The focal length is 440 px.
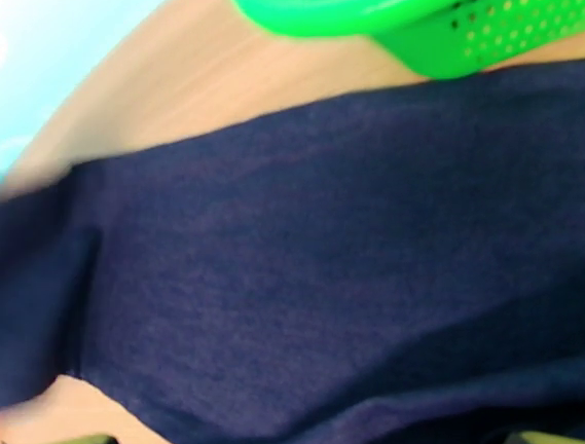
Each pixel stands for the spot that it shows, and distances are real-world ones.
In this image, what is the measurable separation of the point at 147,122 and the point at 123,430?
9.65 inches

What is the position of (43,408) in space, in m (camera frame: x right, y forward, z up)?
(-0.266, 0.364, -0.189)

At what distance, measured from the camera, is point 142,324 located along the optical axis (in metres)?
0.282

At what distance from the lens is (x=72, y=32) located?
1.481 feet

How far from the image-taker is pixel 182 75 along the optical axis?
332 mm

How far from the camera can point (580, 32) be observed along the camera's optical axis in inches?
6.08

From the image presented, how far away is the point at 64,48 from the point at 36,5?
8.6 cm

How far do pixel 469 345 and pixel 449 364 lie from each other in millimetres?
11

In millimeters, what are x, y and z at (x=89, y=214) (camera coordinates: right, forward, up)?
(-185, 364, 9)

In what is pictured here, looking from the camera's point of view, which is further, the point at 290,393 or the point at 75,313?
the point at 75,313

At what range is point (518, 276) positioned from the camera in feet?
0.506

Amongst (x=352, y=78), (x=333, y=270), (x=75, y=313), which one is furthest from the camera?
(x=75, y=313)

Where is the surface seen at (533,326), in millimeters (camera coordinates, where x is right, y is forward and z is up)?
(93, 146, -39)

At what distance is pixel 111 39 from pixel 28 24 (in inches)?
4.76

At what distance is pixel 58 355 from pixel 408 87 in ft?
1.108

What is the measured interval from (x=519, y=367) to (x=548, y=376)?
0.021 metres

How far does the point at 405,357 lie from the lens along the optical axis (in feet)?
0.570

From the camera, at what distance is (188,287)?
0.860ft

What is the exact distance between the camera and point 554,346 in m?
0.138

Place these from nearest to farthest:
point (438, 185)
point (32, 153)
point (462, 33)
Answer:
point (462, 33), point (438, 185), point (32, 153)

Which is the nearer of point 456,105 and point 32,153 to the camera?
point 456,105

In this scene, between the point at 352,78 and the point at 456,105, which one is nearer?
the point at 456,105

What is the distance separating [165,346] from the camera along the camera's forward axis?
263mm
